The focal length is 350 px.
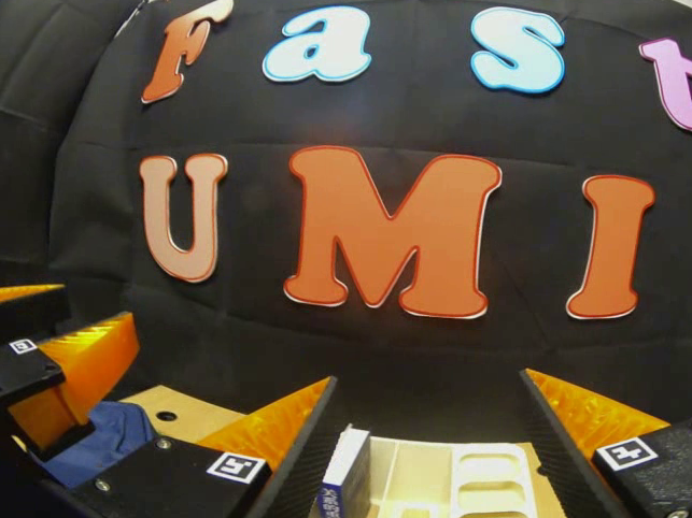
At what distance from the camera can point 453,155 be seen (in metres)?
0.49

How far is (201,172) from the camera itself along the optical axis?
0.63 meters

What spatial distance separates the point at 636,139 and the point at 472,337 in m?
0.50

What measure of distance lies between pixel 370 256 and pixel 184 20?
83.4 cm

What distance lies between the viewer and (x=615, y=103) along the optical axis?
15.70 inches

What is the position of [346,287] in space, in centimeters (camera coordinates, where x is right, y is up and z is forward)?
(-0.1, -5.6, 59.4)

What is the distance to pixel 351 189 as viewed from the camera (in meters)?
0.55

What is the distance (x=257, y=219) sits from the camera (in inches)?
24.38

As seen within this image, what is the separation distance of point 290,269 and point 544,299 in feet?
1.47

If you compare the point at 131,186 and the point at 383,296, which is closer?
the point at 383,296

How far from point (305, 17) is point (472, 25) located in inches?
13.47

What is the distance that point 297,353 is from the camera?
2.184ft

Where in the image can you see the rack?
[489, 499]

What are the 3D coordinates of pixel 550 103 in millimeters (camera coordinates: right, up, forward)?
(326, 289, 435)

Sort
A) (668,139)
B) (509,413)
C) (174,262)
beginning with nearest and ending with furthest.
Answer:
(668,139) < (509,413) < (174,262)

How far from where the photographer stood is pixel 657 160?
1.286ft

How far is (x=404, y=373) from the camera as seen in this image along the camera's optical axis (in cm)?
61.4
